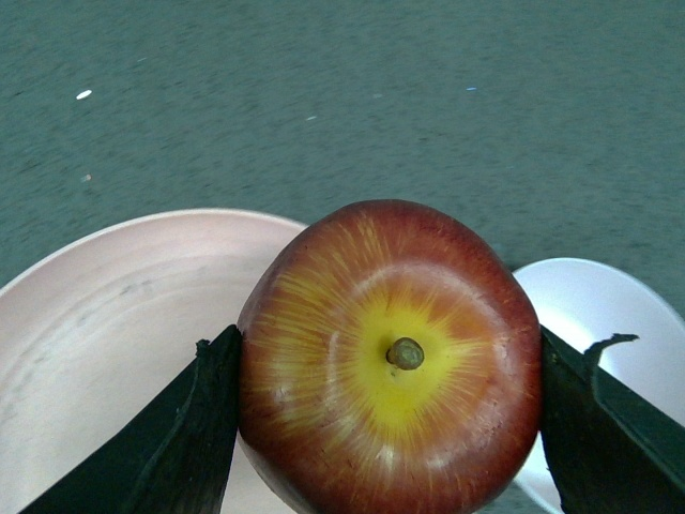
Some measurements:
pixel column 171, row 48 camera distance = 11.2 inches
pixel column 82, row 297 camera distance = 7.6 inches
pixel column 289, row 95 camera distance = 11.2 inches
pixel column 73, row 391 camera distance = 7.4 inches
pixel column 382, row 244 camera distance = 3.6 inches
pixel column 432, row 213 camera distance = 3.9 inches
